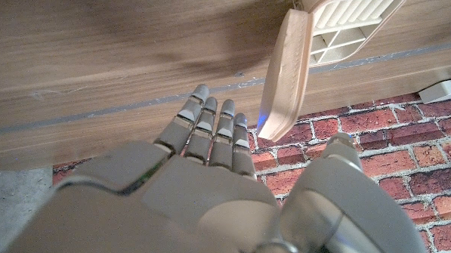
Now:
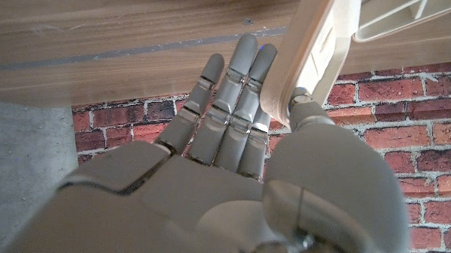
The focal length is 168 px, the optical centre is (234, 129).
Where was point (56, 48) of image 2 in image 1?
[51, 110]
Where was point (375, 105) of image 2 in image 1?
[358, 135]
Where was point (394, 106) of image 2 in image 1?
[375, 134]
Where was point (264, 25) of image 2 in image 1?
[254, 76]
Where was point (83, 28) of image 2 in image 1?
[84, 90]
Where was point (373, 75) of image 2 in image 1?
[350, 109]
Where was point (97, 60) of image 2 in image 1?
[92, 117]
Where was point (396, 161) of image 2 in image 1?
[392, 188]
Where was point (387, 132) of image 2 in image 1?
[376, 159]
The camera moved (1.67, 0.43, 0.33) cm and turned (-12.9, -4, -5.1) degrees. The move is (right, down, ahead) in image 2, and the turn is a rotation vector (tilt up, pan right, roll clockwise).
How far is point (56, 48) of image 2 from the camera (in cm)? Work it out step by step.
In image 1: (51, 110)
Lens distortion: small, but non-square pixels can throw off triangulation
Estimated depth: about 25.1 cm
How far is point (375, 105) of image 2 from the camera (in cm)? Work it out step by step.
In image 1: (358, 135)
Lens distortion: small
Corrected for the turn = (358, 135) rotated by (12.9, 4, 5.1) degrees = (379, 109)
Shift in x = 379 - 375 = 4 px, too small to triangulate
Estimated depth: about 51.1 cm
